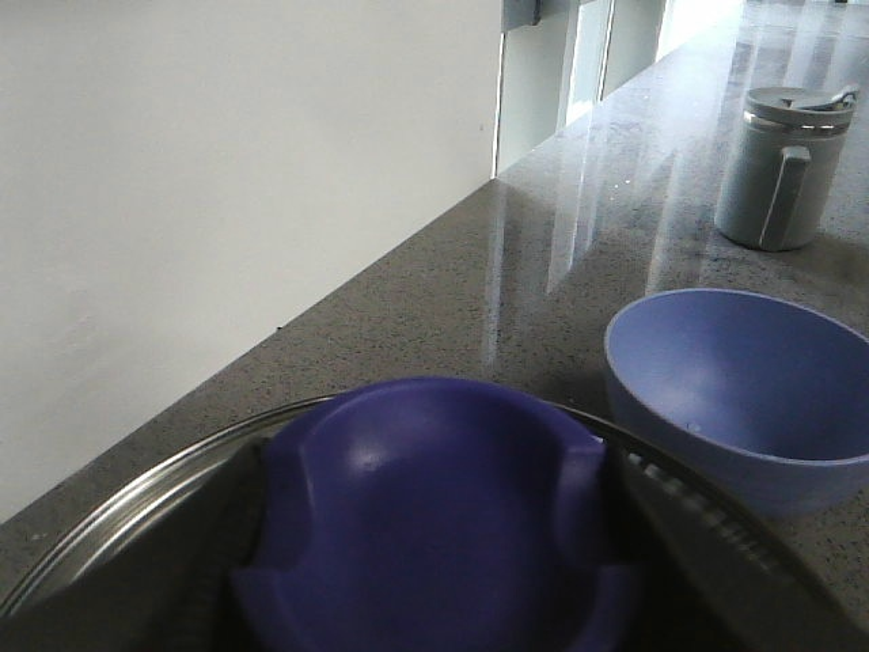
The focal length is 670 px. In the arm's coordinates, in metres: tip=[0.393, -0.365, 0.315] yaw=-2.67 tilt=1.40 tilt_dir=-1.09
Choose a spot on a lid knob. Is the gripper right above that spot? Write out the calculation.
Lid knob: pixel (435, 516)
Spot straight below the gripper: (432, 488)
Error right in the image ≈ 0.001 m
Error up in the image ≈ -0.009 m
Image right, in the arm's axes = (cos(yaw), sin(yaw)) = (cos(-2.67), sin(-2.67)) = (-0.891, -0.454)
Image up, in the arm's axes = (-sin(yaw), cos(yaw)) = (0.454, -0.891)
Move = error right × image right + error up × image up = 0.001 × (-0.891, -0.454) + (-0.009) × (0.454, -0.891) = (-0.005, 0.008) m
Goal = tip + move = (0.393, -0.365) + (-0.005, 0.008) = (0.388, -0.357) m
Distance to move = √((-0.005)² + 0.008²) = 0.009 m
Lined up (within 0.02 m)? 0.009 < 0.02, so yes
